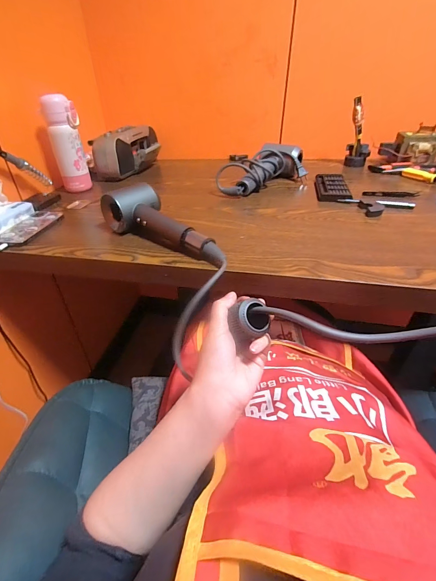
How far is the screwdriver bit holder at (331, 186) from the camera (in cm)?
67.1
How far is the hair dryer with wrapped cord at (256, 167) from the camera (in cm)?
71.0
